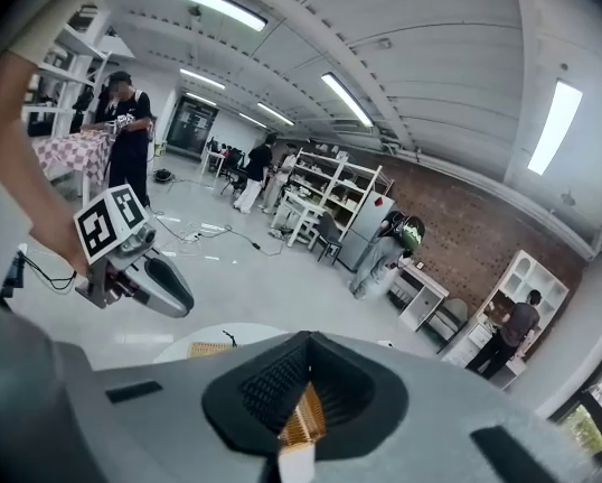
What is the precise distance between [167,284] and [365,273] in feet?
7.40

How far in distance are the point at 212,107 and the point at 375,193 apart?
22.034ft

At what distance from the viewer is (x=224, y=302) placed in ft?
4.14

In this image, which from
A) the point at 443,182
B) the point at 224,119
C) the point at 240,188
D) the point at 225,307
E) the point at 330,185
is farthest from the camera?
the point at 224,119

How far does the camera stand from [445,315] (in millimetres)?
1959

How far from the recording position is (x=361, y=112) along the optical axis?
220.5 cm

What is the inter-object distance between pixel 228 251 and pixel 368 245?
2284mm

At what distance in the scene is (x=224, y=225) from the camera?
248.0 cm

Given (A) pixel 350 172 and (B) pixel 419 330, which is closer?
(B) pixel 419 330

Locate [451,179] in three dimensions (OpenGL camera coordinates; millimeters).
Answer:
(2636, 1129, -2280)

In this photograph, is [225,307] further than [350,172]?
No

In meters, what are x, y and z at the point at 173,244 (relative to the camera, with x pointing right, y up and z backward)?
(-1.331, -0.023, -1.554)

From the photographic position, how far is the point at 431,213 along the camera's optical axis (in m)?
2.53

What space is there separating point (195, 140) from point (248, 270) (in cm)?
663.0

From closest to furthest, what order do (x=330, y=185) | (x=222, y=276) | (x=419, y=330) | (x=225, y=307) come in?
(x=225, y=307) < (x=222, y=276) < (x=419, y=330) < (x=330, y=185)

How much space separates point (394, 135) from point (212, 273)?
3.96m

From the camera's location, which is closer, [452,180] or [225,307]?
[225,307]

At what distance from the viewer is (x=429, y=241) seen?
2511mm

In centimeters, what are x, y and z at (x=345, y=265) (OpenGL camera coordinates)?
(86.8, -46.0, -322.9)

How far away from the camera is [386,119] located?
2315mm

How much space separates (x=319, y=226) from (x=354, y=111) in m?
2.00

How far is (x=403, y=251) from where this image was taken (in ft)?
6.21

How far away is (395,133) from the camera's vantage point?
9.327 ft
